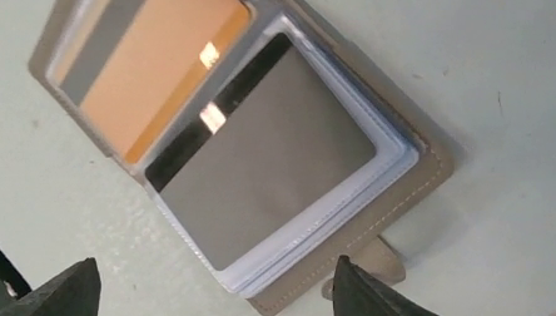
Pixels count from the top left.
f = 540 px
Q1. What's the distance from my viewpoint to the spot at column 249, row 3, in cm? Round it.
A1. 19 cm

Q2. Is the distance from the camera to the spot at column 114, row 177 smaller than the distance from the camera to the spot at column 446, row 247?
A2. nope

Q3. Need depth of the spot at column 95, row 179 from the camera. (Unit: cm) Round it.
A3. 25 cm

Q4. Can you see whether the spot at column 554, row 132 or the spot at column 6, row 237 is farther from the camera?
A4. the spot at column 6, row 237

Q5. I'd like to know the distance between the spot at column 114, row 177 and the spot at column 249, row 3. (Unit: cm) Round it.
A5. 11 cm

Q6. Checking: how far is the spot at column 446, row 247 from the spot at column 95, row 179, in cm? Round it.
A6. 16 cm

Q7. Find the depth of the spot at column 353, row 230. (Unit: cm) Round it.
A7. 21 cm

